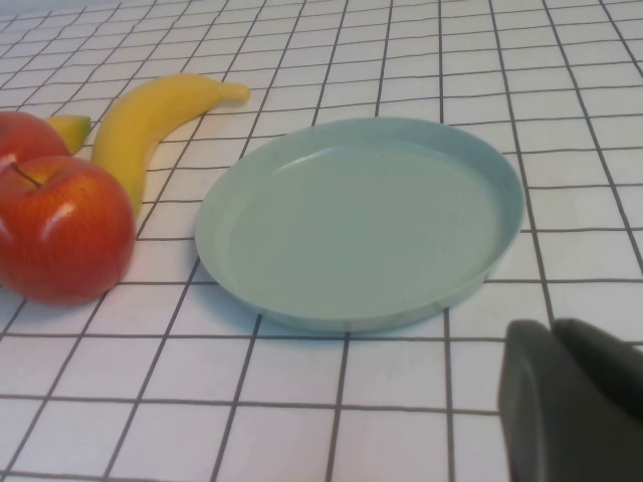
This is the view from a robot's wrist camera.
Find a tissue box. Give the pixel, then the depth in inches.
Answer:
I don't see any tissue box in this image.
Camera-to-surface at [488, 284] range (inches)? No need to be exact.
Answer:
around 13 inches
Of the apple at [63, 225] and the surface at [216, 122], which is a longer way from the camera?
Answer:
the surface at [216, 122]
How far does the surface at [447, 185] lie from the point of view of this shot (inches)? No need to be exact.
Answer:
around 15 inches
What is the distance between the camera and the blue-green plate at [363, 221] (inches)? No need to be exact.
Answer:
around 15 inches
